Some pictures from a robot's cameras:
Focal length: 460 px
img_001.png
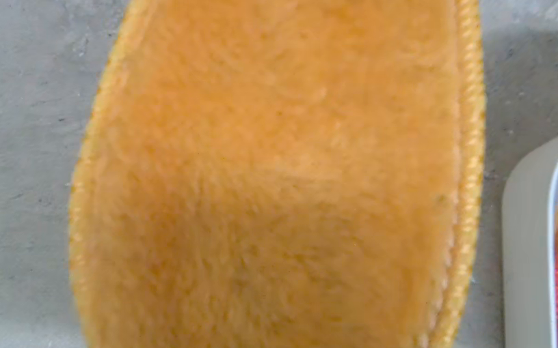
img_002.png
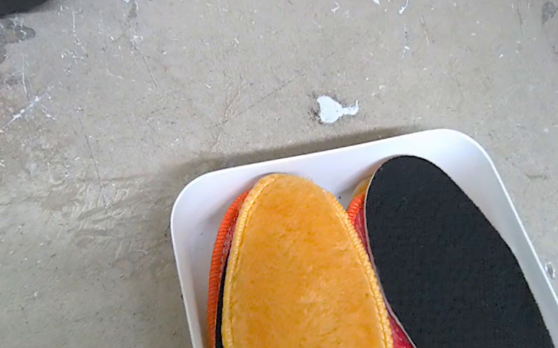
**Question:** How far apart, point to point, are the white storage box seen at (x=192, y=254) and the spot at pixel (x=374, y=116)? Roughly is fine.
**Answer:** Straight line: 0.16 meters.

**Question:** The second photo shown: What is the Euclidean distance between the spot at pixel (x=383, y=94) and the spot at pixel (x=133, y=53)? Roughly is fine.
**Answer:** 0.18 meters or so.

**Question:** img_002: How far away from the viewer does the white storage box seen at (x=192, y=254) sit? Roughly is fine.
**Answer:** I'd say 0.25 meters.

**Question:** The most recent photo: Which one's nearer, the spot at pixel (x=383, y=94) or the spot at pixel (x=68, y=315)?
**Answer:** The nearer one is the spot at pixel (x=68, y=315).

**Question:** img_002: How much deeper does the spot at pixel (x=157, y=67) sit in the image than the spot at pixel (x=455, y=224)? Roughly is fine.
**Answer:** I'd say 0.05 meters.

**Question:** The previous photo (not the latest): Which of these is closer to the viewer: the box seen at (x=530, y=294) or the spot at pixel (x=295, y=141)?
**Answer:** I'd say the spot at pixel (x=295, y=141).

